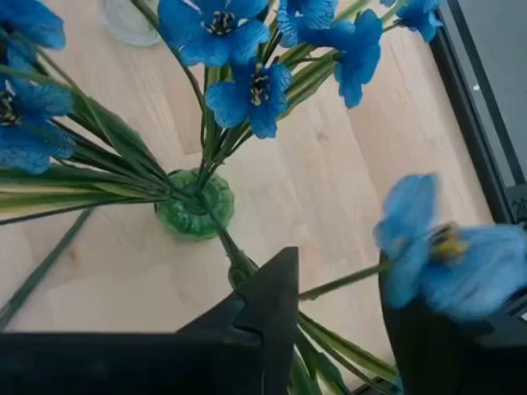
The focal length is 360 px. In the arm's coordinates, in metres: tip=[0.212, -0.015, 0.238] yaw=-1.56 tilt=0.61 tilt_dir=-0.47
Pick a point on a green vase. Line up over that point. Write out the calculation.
Green vase: pixel (182, 215)
Where the gripper would land: (239, 261)
Error right in the image ≈ -0.053 m
Error up in the image ≈ 0.036 m
Image right, in the arm's axes = (cos(yaw), sin(yaw)) = (cos(-1.56), sin(-1.56)) = (0.011, -1.000)
Image up, in the arm's axes = (-sin(yaw), cos(yaw)) = (1.000, 0.011)
Move = error right × image right + error up × image up = -0.053 × (0.011, -1.000) + 0.036 × (1.000, 0.011) = (0.035, 0.053) m
Target = tip + move = (0.212, -0.015) + (0.035, 0.053) = (0.247, 0.038) m
Distance to move = √(0.035² + 0.053²) = 0.064 m
Lined up already (within 0.02 m)? 0.064 ≥ 0.02, so no
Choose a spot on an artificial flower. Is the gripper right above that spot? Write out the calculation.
Artificial flower: pixel (212, 31)
Where the gripper would land: (239, 261)
Error right in the image ≈ -0.042 m
Error up in the image ≈ 0.074 m
Image right, in the arm's axes = (cos(yaw), sin(yaw)) = (cos(-1.56), sin(-1.56)) = (0.011, -1.000)
Image up, in the arm's axes = (-sin(yaw), cos(yaw)) = (1.000, 0.011)
Move = error right × image right + error up × image up = -0.042 × (0.011, -1.000) + 0.074 × (1.000, 0.011) = (0.074, 0.043) m
Target = tip + move = (0.212, -0.015) + (0.074, 0.043) = (0.286, 0.028) m
Distance to move = √(0.074² + 0.043²) = 0.086 m
Lined up (within 0.02 m)? 0.086 ≥ 0.02, so no
